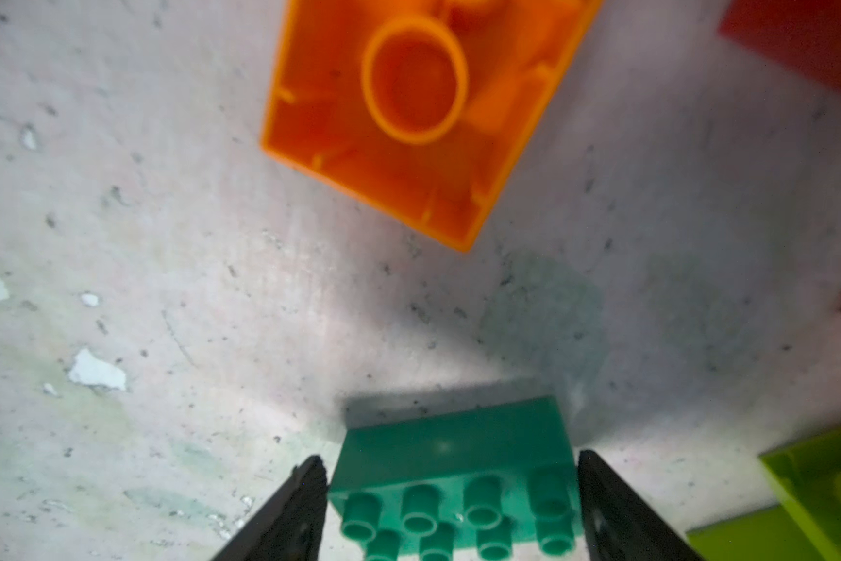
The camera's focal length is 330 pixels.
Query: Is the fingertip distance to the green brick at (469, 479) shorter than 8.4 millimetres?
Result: No.
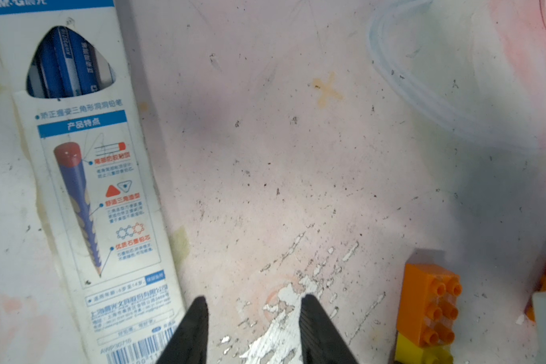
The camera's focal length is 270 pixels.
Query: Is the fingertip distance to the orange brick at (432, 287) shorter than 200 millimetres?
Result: Yes.
